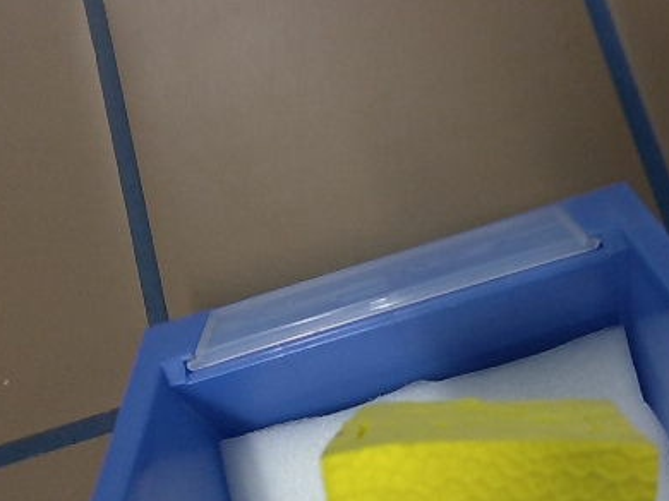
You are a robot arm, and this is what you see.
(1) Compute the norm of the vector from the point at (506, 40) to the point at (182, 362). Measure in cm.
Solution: About 21.5 centimeters.
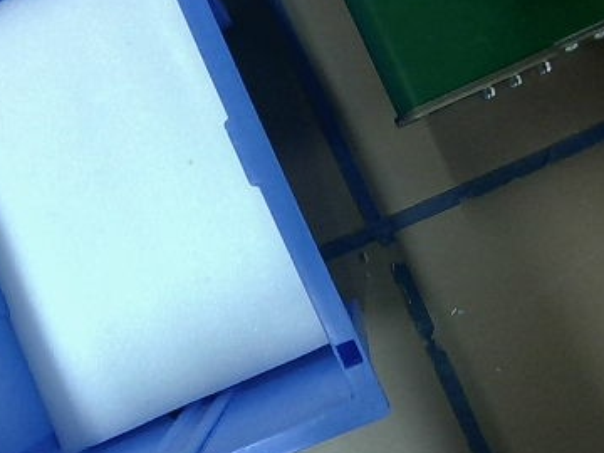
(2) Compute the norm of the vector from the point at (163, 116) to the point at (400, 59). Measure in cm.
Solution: About 13.8 centimeters.
